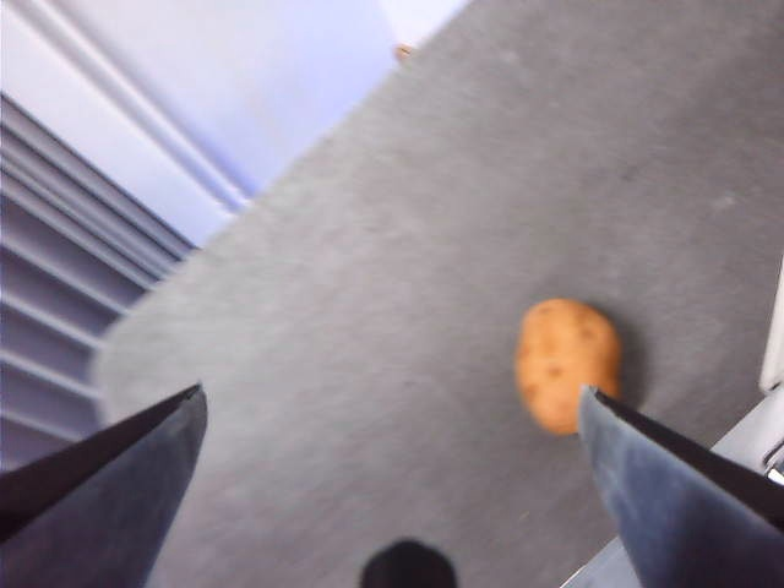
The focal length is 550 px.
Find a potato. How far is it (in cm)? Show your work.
Location: (570, 343)
Opposite edges: (568, 299), (568, 433)
Span in the image = 433 - 299 = 134 px
Physical span: about 8.5 cm
Depth = focal length * physical span / span in the image = 550 * 8.5 / 134 = 34.9 cm
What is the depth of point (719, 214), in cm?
38.0
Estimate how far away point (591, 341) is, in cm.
33.3
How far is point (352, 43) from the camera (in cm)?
118.1
